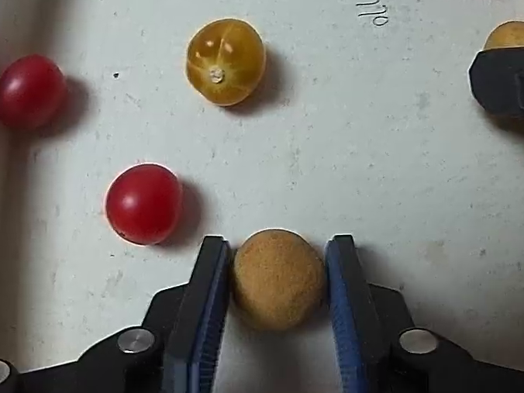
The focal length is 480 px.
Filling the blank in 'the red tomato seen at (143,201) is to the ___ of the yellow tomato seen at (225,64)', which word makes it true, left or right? left
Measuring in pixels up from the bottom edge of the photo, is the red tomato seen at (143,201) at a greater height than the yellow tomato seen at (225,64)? no
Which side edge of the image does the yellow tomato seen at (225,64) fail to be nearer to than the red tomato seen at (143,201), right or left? left
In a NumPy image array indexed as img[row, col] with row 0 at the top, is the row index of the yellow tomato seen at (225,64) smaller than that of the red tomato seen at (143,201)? yes
